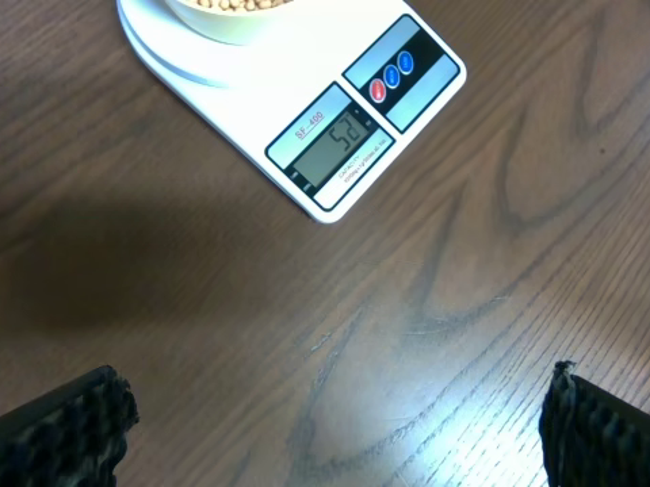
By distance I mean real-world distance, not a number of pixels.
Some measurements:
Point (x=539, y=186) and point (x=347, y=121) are 14.5cm apart.
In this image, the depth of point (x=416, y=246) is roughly 29.0cm.
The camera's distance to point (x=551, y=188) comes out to 30.6cm.
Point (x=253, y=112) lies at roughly 27.2cm from the camera.
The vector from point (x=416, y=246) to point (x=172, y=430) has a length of 18.6cm.
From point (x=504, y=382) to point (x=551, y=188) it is 13.9cm.
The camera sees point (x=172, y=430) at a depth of 25.6cm.
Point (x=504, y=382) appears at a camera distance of 27.9cm.
